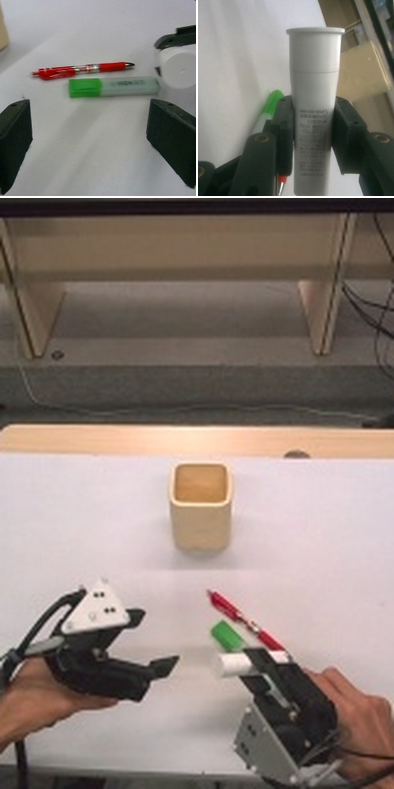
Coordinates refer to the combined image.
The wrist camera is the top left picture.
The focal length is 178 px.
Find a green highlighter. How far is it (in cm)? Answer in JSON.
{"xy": [114, 86], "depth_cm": 22.6}
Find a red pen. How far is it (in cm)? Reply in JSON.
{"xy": [82, 70], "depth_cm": 24.8}
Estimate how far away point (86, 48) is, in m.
0.29
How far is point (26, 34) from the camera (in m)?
0.30
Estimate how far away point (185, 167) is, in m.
0.07
